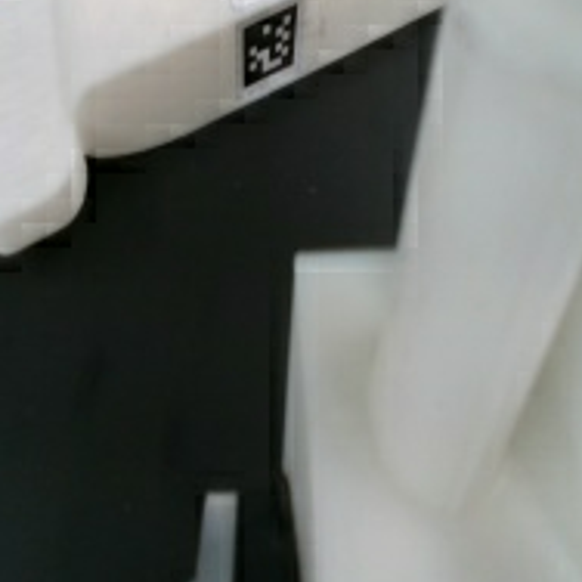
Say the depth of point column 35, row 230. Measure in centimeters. 15.4 cm
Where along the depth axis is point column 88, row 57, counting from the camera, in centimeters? 15.2 cm
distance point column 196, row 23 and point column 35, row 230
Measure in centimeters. 6.4 cm
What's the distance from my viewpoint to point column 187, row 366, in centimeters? 16.1 cm
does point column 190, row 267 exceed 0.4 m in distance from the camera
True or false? False
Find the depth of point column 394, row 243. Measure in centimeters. 17.7 cm
